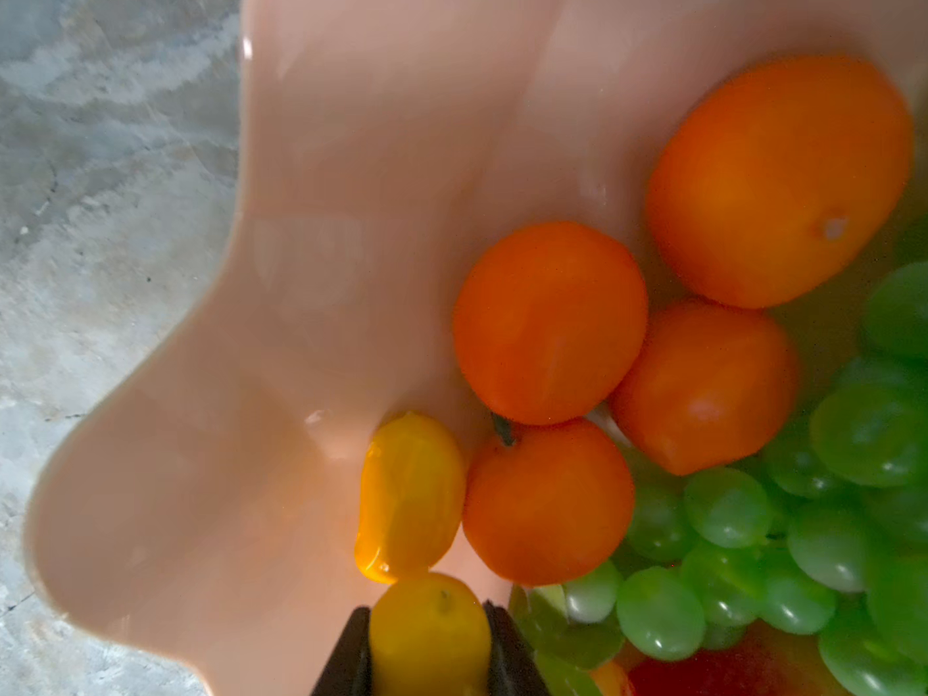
<question>Hooking the peach-pink scalloped plastic bowl at (x=323, y=193) and towing it leftward across the picture would take it which way, away from the centre or toward the centre?
[A] toward the centre
[B] away from the centre</question>
<answer>[B]</answer>
<question>Is a small rightward camera yaw a good way to centre the peach-pink scalloped plastic bowl at (x=323, y=193)?
[A] yes
[B] no</question>
<answer>[B]</answer>
